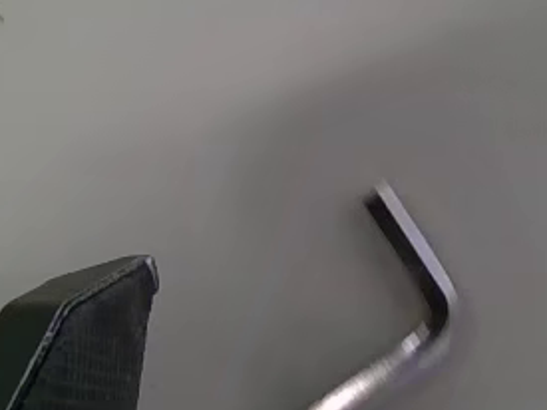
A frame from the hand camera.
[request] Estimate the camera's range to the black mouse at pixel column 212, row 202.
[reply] I'd need a view that shows the black mouse, and this one doesn't.
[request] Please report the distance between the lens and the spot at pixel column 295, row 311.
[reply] 12.7cm, roughly.
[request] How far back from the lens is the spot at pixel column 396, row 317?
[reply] 12.7cm.
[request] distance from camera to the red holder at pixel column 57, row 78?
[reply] I can't spot any red holder.
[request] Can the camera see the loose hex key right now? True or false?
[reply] true
